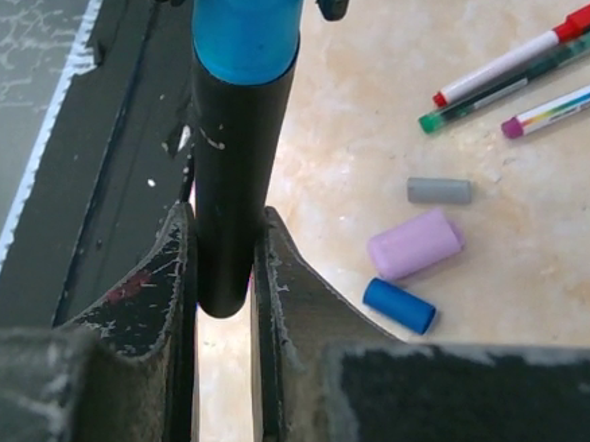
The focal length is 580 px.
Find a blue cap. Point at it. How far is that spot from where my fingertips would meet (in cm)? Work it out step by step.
Where the fingertips would meet: pixel (231, 223), depth ≈ 14.9 cm
Blue cap: pixel (395, 303), depth ≈ 26.9 cm
Forward = object depth - fingertip depth = 26.9 - 14.9 = 12.0 cm
Right of the fingertips ≈ 7.3 cm
Down from the fingertips ≈ 5.4 cm
Total distance = sqrt(forward^2 + right^2 + down^2) = sqrt(12.0^2 + 7.3^2 + 5.4^2) = 15.0 cm
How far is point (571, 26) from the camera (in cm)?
30.7
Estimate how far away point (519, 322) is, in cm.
26.0
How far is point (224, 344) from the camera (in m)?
0.304
